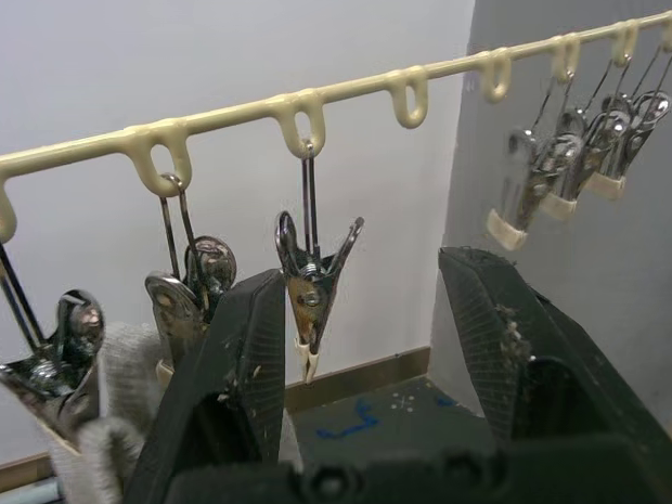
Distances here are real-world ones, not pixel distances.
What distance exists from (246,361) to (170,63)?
58.0cm

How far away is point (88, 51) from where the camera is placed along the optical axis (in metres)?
0.509

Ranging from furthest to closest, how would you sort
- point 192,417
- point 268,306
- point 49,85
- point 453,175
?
point 453,175 > point 49,85 > point 268,306 > point 192,417

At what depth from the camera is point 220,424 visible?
0.221 ft

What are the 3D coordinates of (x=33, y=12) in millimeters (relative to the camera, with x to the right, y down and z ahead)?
(-341, -270, 475)

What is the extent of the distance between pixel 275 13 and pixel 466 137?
1.233 feet

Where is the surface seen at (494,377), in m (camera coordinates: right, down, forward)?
(0.028, 0.022, 0.075)

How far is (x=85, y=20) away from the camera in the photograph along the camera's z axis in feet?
1.625

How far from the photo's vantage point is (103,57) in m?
0.518

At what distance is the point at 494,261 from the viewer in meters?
0.089

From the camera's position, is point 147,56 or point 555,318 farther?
point 147,56

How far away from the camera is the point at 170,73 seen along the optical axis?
1.813ft

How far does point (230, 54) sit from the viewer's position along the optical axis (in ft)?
1.879

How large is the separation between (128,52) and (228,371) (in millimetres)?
581

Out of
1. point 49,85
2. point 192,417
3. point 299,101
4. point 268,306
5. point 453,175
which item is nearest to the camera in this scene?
point 192,417

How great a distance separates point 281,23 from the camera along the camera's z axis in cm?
58.1

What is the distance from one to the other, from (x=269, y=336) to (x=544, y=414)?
50 millimetres

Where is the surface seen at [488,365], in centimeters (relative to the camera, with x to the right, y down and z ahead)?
(2.8, 2.1, 7.8)

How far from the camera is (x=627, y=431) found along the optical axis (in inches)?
2.32

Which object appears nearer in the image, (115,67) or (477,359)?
(477,359)

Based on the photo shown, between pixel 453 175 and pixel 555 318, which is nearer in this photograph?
pixel 555 318

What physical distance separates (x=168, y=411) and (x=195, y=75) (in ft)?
1.924
